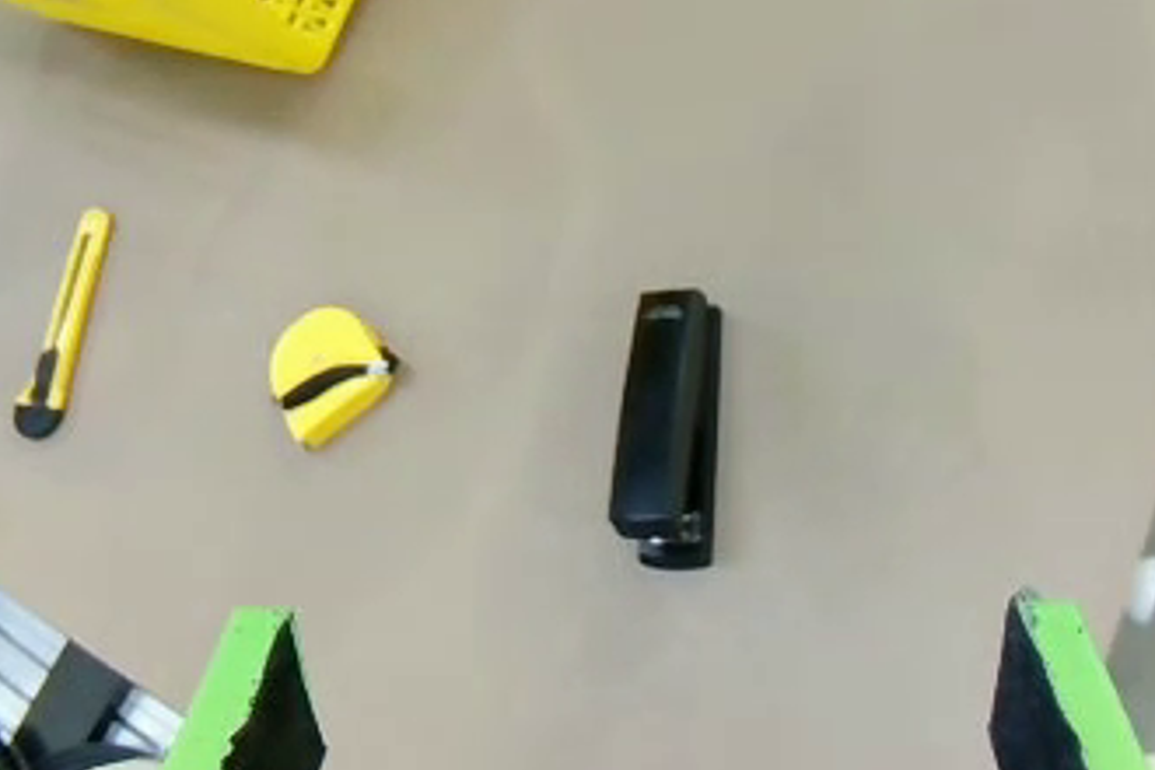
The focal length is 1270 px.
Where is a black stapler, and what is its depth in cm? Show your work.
Pixel: (666, 425)
Endpoints: (659, 568), (670, 292)
Size in the image = √((670 − 659)² + (568 − 292)²) = 276 px
Real size ≈ 12.0 cm
Depth = focal length × real size ÷ size in the image = 1270 × 12.0 ÷ 276 = 55.2 cm
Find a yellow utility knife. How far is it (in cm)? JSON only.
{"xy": [36, 414], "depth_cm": 68.4}
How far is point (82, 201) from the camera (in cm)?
75.2
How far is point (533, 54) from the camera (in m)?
0.67
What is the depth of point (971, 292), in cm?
54.8
